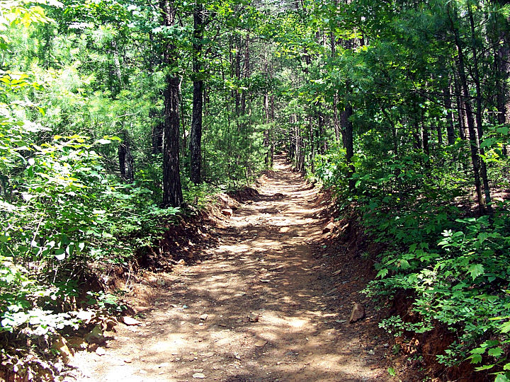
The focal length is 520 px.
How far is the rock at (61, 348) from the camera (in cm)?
390.0
